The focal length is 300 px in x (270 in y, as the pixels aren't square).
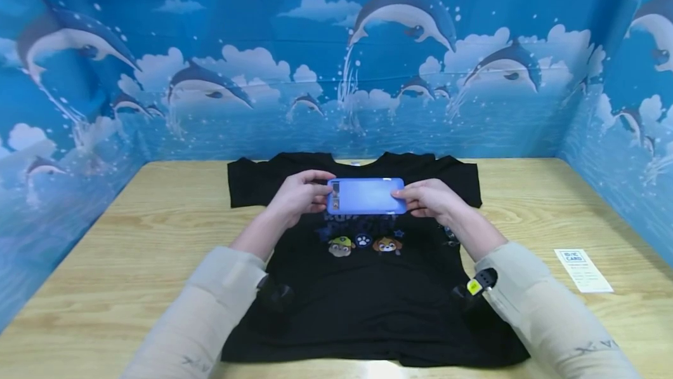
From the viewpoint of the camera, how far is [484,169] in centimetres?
67.8

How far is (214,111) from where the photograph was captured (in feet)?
2.061

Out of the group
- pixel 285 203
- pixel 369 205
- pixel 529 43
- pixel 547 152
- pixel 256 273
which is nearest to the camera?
pixel 256 273

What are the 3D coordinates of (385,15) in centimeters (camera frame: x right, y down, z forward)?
(8.4, -32.7, 49.2)

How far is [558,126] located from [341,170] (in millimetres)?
511

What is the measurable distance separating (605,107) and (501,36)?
10.07 inches

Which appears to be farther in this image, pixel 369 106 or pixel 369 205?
pixel 369 106

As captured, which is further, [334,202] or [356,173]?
[356,173]

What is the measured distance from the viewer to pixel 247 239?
379mm

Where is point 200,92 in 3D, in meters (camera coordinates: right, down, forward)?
(-0.259, -0.207, 0.591)

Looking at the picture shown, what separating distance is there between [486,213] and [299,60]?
48.5cm

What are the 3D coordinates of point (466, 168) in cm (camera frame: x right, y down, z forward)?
(30.0, -5.5, 67.2)

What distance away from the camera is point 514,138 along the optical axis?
26.52 inches

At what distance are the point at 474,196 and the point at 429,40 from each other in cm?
34.4

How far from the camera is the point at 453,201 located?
39.9cm

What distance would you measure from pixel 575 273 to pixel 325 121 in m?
0.546

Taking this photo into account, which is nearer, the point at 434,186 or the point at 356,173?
the point at 434,186

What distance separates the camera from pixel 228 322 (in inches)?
13.01

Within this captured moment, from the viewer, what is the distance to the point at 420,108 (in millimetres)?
624

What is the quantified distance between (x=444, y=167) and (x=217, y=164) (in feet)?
1.706

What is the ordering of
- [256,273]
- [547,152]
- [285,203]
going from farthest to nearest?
[547,152] > [285,203] > [256,273]

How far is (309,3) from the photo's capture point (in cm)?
48.8

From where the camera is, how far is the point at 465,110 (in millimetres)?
621
